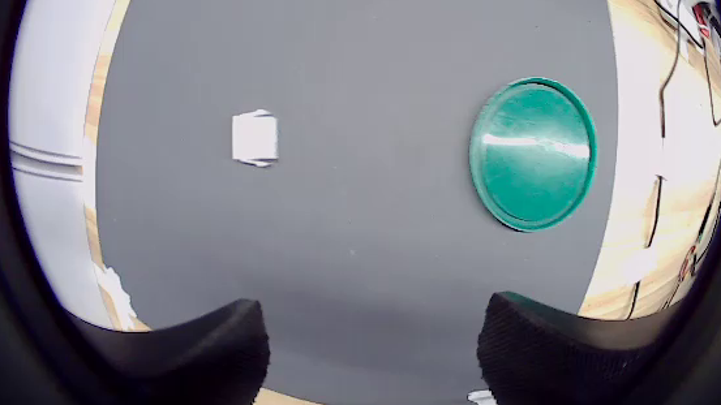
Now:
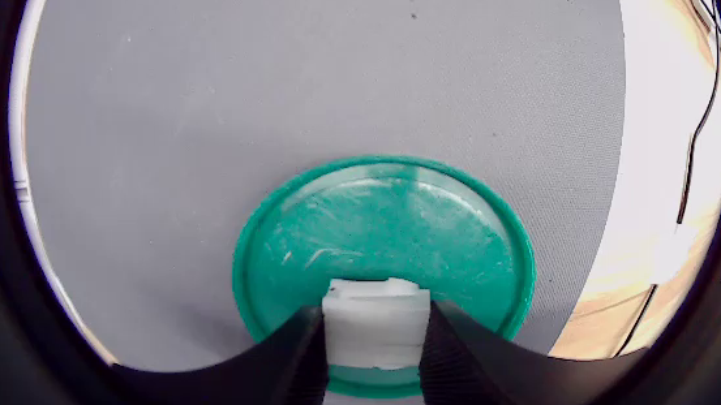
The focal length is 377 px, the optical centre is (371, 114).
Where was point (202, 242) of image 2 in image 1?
[447, 134]
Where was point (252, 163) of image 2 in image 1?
[480, 86]
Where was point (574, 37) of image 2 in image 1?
[594, 39]
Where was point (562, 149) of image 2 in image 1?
[595, 84]
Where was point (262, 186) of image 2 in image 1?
[486, 97]
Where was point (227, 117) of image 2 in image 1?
[465, 65]
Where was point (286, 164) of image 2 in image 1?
[497, 86]
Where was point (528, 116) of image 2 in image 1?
[581, 69]
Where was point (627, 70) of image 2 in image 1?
[618, 54]
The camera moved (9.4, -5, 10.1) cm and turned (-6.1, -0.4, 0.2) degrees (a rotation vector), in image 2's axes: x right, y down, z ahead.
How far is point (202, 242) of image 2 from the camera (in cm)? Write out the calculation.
Match in image 1: (447, 134)
Lens distortion: too large to triangulate
Estimated depth ≈ 9.5 cm
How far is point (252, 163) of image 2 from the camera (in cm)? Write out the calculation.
Match in image 1: (480, 86)
Lens distortion: too large to triangulate
Estimated depth ≈ 9.5 cm
